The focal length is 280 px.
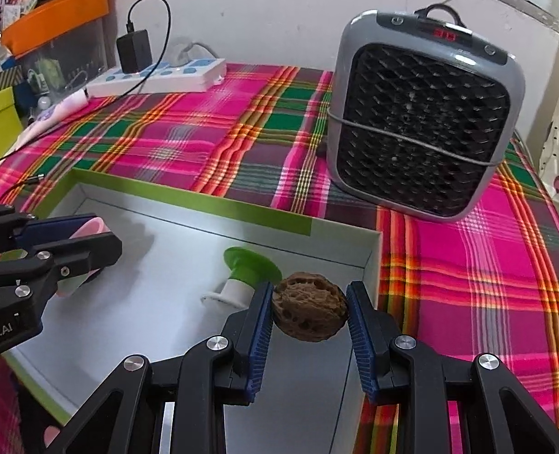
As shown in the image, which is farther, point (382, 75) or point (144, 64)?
point (144, 64)

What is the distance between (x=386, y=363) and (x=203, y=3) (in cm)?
57.7

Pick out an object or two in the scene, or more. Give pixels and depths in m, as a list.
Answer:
- walnut (309, 312): 0.103 m
- cloth (470, 278): 0.156 m
- pink hook (94, 227): 0.138 m
- heater (424, 117): 0.132 m
- tray (200, 199): 0.161 m
- spool (241, 278): 0.132 m

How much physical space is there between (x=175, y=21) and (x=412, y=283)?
1.925 feet

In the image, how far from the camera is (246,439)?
105 mm

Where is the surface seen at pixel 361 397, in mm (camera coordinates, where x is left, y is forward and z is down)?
(-32, 99, 72)

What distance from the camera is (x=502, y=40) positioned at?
280mm

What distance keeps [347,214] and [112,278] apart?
16.7 centimetres

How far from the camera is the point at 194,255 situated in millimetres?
173

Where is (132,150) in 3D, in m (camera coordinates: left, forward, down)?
(0.152, 0.253, -0.076)

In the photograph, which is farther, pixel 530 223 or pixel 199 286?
pixel 530 223

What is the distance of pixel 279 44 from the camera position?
422mm

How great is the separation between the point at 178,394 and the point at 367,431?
0.098m

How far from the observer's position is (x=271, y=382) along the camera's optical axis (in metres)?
0.124

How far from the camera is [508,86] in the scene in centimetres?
9.6

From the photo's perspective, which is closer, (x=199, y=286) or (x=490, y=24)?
(x=199, y=286)

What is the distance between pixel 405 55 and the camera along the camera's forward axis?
11.4cm

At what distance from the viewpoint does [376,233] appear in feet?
0.452
